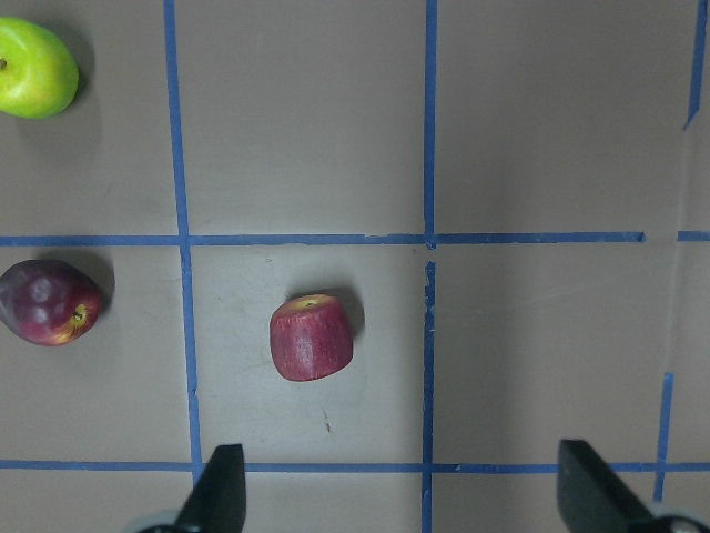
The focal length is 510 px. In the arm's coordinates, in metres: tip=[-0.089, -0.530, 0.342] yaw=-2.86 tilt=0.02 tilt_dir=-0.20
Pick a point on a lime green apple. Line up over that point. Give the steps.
Lime green apple: at (34, 67)
Going straight down, the gripper lands at: (379, 290)
Error right in the picture ≈ -0.281 m
Error up in the picture ≈ 0.202 m
Picture right, in the arm's axes = (cos(yaw), sin(yaw)) = (cos(-2.86), sin(-2.86)) = (-0.961, -0.278)
Picture up, in the arm's axes = (-sin(yaw), cos(yaw)) = (0.278, -0.961)
Move = error right · picture right + error up · picture up = -0.281 · (-0.961, -0.278) + 0.202 · (0.278, -0.961) = (0.326, -0.116) m
Goal = tip + move = (-0.089, -0.530) + (0.326, -0.116) = (0.237, -0.646) m
Distance to move = √(0.326² + (-0.116)²) = 0.346 m
Lined up before the move (within 0.02 m)? 0.346 ≥ 0.02, so no
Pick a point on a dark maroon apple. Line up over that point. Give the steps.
Dark maroon apple: at (46, 301)
Going straight down, the gripper lands at: (379, 290)
Error right in the picture ≈ -0.294 m
Error up in the picture ≈ 0.006 m (measured in the arm's xy plane; from this camera angle, the point appears below the landing spot)
Picture right, in the arm's axes = (cos(yaw), sin(yaw)) = (cos(-2.86), sin(-2.86)) = (-0.961, -0.278)
Picture up, in the arm's axes = (-sin(yaw), cos(yaw)) = (0.278, -0.961)
Move = error right · picture right + error up · picture up = -0.294 · (-0.961, -0.278) + 0.006 · (0.278, -0.961) = (0.284, 0.076) m
Goal = tip + move = (-0.089, -0.530) + (0.284, 0.076) = (0.195, -0.454) m
Distance to move = √(0.284² + 0.076²) = 0.294 m
Lined up before the move (within 0.02 m)? 0.294 ≥ 0.02, so no
